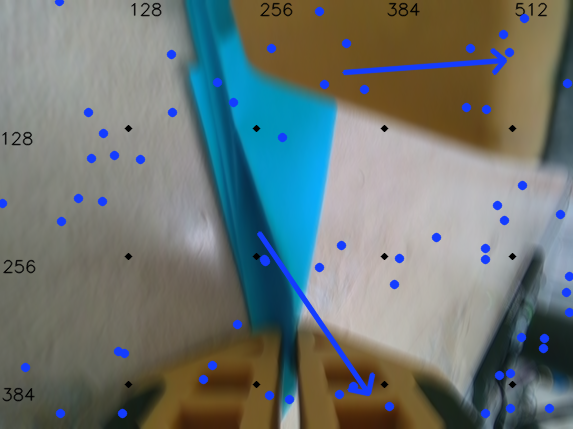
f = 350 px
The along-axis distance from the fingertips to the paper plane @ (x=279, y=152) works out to 9 millimeters.
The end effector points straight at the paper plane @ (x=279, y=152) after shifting 2 millimeters to the left and 49 millimeters up.
